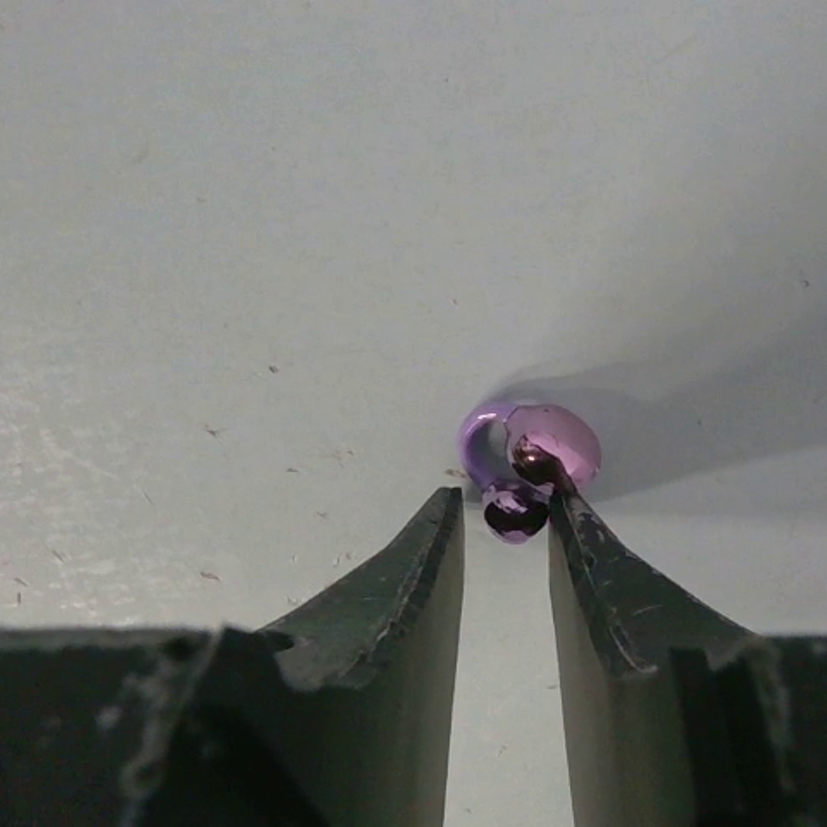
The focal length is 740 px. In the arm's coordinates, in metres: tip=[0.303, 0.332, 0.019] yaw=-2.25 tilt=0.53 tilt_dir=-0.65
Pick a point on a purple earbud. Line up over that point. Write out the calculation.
Purple earbud: at (540, 448)
Going straight down, the gripper lands at: (505, 501)
Error right in the picture ≈ 0.007 m
Error up in the picture ≈ 0.012 m
Picture right, in the arm's axes = (cos(yaw), sin(yaw)) = (cos(-2.25), sin(-2.25)) = (-0.628, -0.778)
Picture up, in the arm's axes = (-sin(yaw), cos(yaw)) = (0.778, -0.628)
Move = error right × picture right + error up × picture up = 0.007 × (-0.628, -0.778) + 0.012 × (0.778, -0.628) = (0.005, -0.013) m
Target = tip + move = (0.303, 0.332) + (0.005, -0.013) = (0.308, 0.319) m
Length of the move = √(0.005² + (-0.013)²) = 0.014 m
Already lined up (within 0.02 m)? 0.014 < 0.02, so yes
